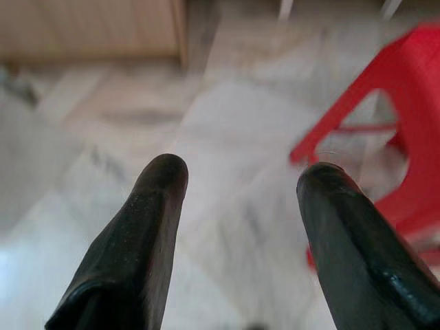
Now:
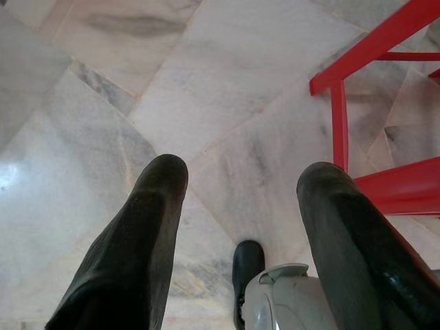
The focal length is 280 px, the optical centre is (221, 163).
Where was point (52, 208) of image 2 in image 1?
[54, 282]
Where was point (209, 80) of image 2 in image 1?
[204, 156]
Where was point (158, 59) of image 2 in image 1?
[160, 142]
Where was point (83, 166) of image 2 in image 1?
[89, 238]
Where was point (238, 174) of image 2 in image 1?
[235, 236]
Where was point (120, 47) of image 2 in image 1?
[128, 134]
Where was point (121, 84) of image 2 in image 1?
[127, 163]
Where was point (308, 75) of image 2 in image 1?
[288, 148]
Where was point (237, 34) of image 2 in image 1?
[225, 120]
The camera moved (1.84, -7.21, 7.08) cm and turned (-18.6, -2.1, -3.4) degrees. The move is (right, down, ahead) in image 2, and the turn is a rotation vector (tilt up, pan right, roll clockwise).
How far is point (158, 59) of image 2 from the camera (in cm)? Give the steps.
In image 1: (160, 142)
Lens distortion: small
Without the rotation = (160, 142) rotated by (18.6, 2.1, 3.4) degrees = (170, 42)
Shift in y = 42 - 59 = -17 px
Pixels from centre = 42 - 163 = -121 px
Depth = (focal length * move down - pixels from centre * move ahead) / shift = (280 * (-7.21) - (-121) * 7.08) / (-17) = (-2018.8 - (-856.68)) / (-17) = -1162.12 / (-17) = 68.4 cm
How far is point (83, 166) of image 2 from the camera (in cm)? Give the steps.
In image 1: (89, 238)
Lens distortion: small
Without the rotation = (89, 238) rotated by (18.6, 2.1, 3.4) degrees = (103, 138)
Shift in y = 138 - 166 = -28 px
Pixels from centre = 138 - 163 = -25 px
Depth = (focal length * move down - pixels from centre * move ahead) / shift = (280 * (-7.21) - (-25) * 7.08) / (-28) = (-2018.8 - (-177)) / (-28) = -1841.8 / (-28) = 65.8 cm
